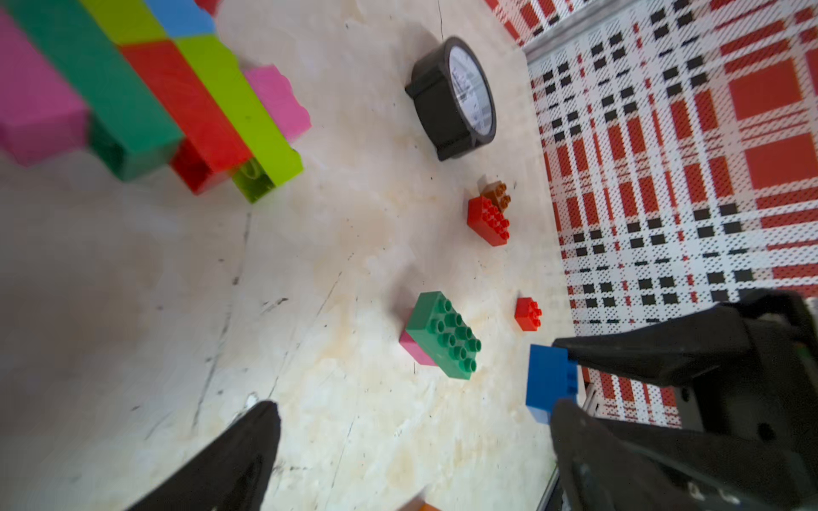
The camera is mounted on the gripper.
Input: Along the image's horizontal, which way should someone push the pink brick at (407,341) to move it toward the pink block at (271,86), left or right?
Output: Left
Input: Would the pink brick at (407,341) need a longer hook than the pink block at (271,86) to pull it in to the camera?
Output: Yes
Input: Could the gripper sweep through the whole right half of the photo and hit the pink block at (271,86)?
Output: No
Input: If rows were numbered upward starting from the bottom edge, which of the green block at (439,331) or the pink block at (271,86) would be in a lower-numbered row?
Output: The green block
